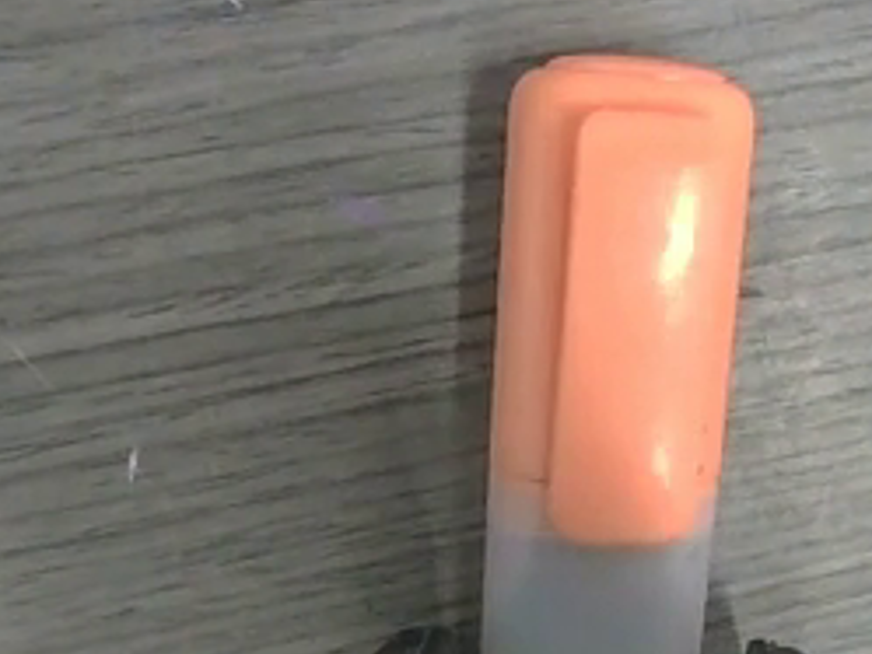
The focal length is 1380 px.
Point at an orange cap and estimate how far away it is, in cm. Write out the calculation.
Position in the image: (628, 152)
Opposite edges: (601, 545), (636, 60)
Size in the image = sqrt((636 - 601)^2 + (545 - 60)^2) = 486 px
Real size: about 4.6 cm
Depth = focal length * real size / size in the image = 1380 * 4.6 / 486 = 13.1 cm
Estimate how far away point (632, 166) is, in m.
0.124
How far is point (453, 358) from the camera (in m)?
0.142
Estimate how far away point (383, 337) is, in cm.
14.0
